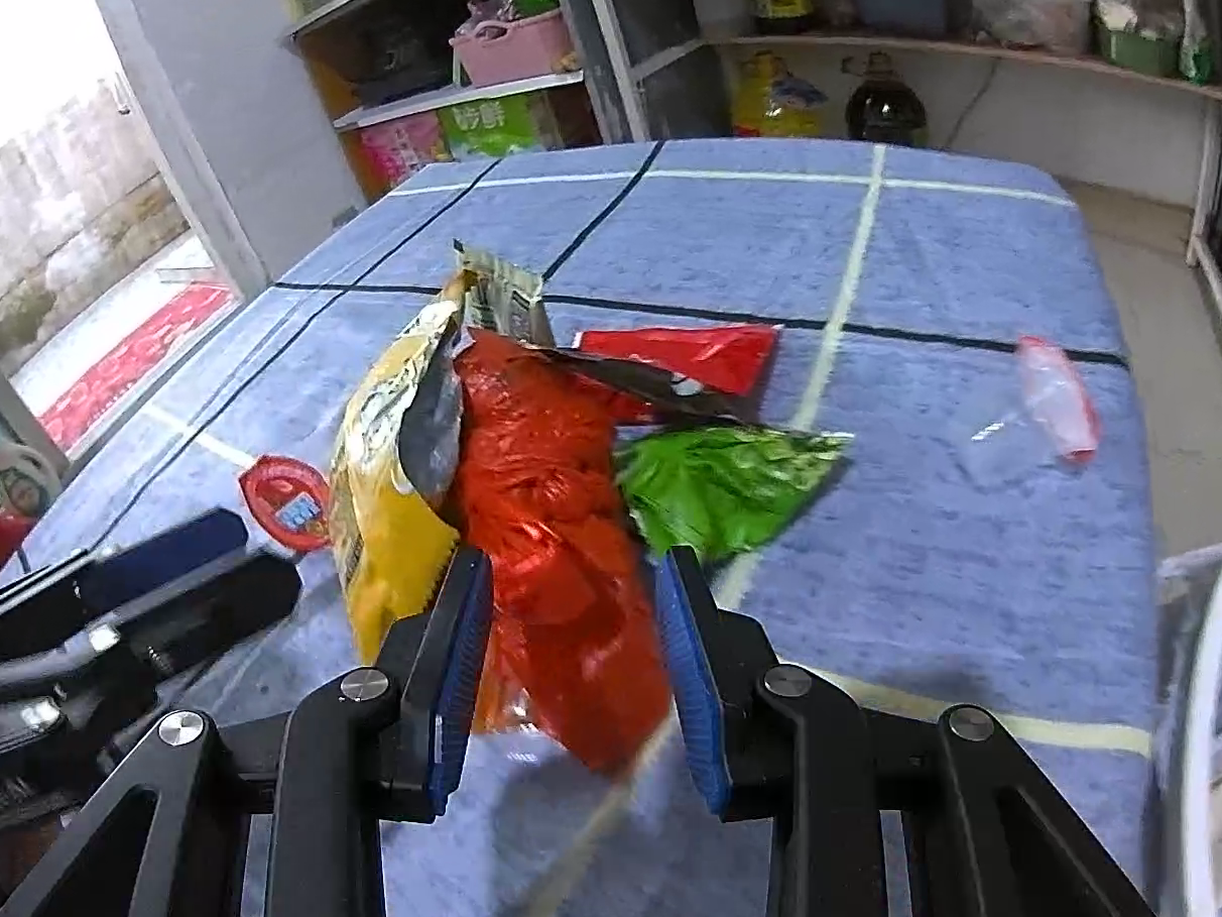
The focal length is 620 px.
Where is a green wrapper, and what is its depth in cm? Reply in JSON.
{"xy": [721, 491], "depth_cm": 18.2}
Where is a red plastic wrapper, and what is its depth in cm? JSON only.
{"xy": [535, 496], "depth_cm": 15.1}
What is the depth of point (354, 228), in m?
0.532
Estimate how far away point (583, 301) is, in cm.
32.3
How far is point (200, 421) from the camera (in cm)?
35.4
